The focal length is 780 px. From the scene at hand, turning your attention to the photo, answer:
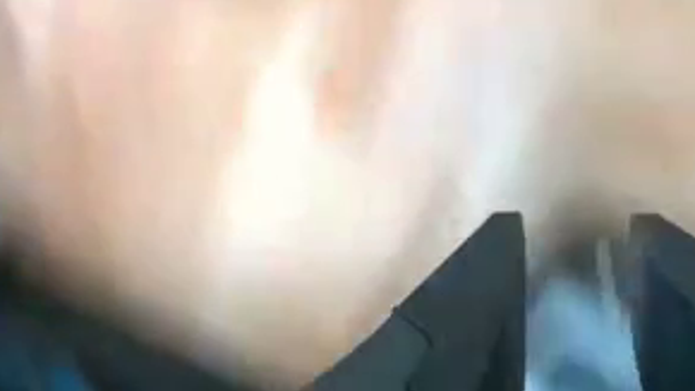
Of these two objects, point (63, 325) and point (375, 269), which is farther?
point (63, 325)

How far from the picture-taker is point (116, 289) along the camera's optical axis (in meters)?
0.242

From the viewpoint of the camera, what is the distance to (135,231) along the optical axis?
230 mm

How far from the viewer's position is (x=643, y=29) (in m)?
0.154

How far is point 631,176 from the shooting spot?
17.0 centimetres

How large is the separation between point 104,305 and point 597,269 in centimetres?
14.5

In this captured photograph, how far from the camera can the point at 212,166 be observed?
0.211 m

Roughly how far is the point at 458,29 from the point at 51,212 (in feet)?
0.429

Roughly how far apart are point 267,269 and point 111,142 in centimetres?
5.2

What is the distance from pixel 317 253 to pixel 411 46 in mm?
64

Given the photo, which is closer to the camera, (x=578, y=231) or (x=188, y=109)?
(x=578, y=231)

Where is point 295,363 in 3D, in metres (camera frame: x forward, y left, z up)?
(0.232, 0.013, -0.047)

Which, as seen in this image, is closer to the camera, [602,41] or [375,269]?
[602,41]

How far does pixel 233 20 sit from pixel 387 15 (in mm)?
38

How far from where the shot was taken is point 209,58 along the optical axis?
19.6 cm

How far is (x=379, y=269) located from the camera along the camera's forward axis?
0.680 ft

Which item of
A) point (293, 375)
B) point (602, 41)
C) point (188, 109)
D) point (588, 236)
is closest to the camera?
point (602, 41)

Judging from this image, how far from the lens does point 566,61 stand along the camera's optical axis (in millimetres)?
163

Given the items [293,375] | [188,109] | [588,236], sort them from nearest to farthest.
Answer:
[588,236]
[188,109]
[293,375]

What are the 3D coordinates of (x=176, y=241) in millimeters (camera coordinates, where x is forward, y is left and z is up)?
(226, 45, -12)

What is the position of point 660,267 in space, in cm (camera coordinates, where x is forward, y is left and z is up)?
(8.1, -3.4, -0.8)

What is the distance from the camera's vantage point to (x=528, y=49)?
0.166 metres

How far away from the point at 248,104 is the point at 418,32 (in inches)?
1.92
